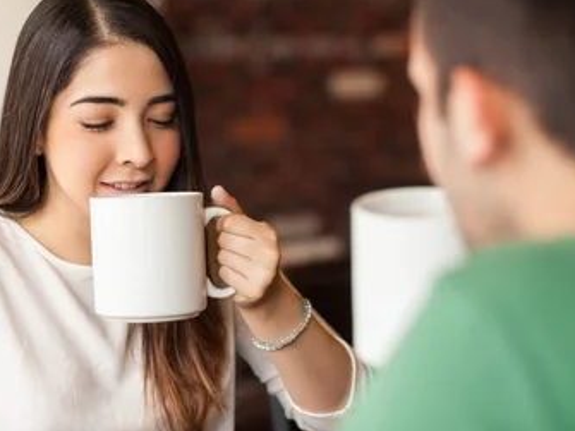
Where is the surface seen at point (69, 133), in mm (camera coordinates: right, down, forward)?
(-251, -95, 1465)

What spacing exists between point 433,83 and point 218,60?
367 cm

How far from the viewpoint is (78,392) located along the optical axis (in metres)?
1.48

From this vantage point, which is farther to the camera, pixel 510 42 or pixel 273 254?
pixel 273 254

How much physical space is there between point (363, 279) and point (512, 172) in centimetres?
53

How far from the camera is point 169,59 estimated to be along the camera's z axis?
1.52 meters

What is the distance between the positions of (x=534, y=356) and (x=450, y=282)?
59 millimetres

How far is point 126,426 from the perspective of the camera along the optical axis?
1.49 meters

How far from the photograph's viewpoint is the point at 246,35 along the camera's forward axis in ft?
14.7

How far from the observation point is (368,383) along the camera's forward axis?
1547 mm

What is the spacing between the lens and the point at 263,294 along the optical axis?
1430mm

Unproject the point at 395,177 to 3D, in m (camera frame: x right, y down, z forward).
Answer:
(0.41, -0.14, 4.85)

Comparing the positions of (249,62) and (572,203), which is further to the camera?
(249,62)

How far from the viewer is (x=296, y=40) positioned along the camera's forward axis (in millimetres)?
4590

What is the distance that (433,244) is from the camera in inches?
49.3

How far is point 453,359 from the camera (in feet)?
2.17

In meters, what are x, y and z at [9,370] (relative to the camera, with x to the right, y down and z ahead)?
(-0.32, 0.18, 1.46)

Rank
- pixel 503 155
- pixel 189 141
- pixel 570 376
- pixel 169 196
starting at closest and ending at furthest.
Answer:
pixel 570 376 → pixel 503 155 → pixel 169 196 → pixel 189 141

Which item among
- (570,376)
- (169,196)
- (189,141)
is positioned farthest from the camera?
(189,141)

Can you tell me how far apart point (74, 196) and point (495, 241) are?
0.75m

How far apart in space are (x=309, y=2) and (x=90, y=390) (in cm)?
327

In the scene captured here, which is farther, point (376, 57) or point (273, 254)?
point (376, 57)

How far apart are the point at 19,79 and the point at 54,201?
154mm
